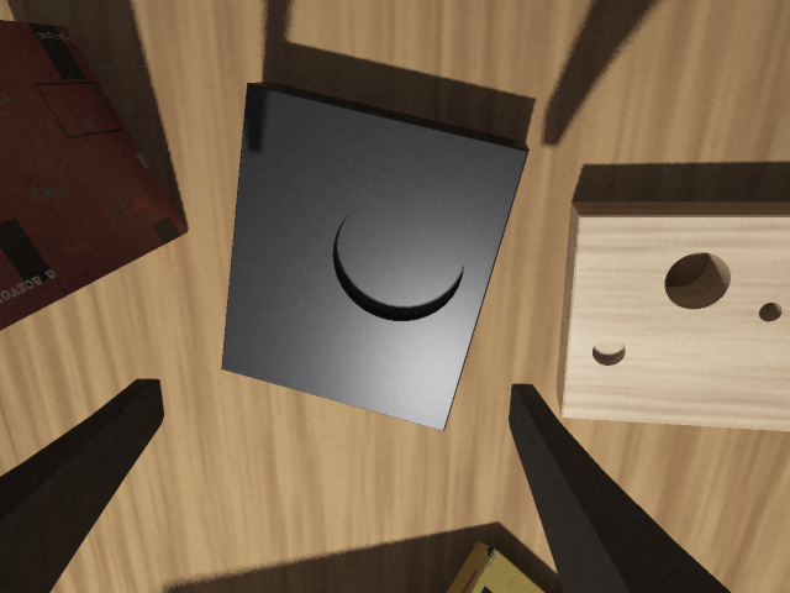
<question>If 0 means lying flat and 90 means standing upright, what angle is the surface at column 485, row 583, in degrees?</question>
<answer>47</answer>
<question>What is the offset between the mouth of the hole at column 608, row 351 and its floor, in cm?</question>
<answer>0.3</answer>
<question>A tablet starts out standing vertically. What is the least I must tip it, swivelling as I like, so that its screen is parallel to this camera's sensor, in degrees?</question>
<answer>66</answer>
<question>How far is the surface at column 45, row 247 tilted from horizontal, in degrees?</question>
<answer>90</answer>
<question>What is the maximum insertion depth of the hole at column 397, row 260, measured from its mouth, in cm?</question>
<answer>0.5</answer>
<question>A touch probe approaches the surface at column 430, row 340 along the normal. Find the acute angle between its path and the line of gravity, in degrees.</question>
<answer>0</answer>
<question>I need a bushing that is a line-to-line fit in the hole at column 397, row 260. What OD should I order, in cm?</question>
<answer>3.7</answer>
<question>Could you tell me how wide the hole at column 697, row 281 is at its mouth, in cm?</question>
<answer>1.6</answer>
